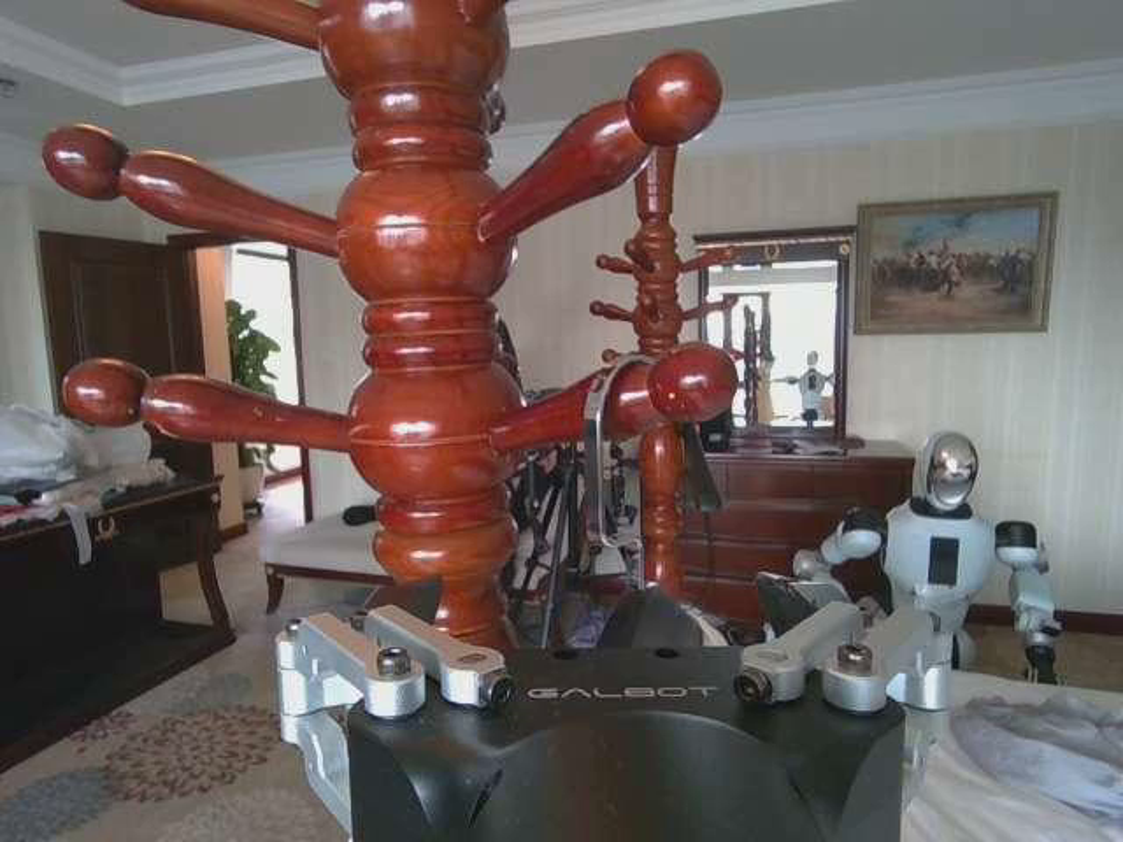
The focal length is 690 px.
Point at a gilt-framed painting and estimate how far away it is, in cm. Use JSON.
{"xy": [944, 264], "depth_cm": 316.0}
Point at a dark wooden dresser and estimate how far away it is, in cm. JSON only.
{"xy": [785, 500], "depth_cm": 304.0}
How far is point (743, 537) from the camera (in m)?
3.110
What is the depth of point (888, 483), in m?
2.911
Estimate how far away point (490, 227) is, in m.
0.301
